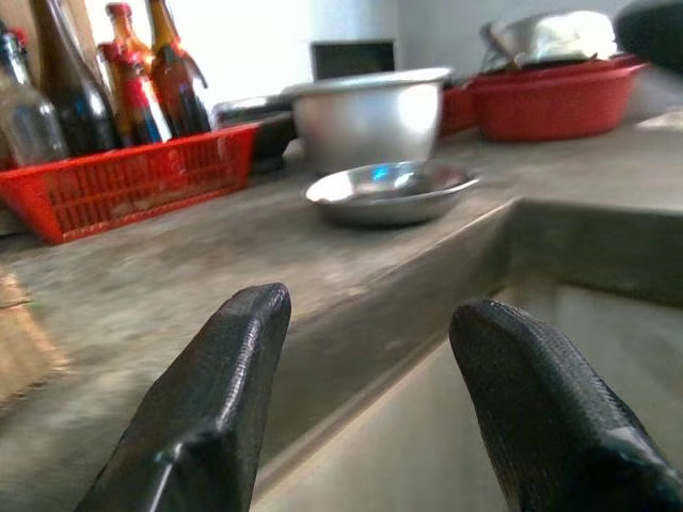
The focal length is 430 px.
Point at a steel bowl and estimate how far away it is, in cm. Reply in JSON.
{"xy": [418, 203], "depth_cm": 35.4}
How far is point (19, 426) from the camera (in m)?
0.186
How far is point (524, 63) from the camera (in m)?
0.652
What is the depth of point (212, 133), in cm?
54.1
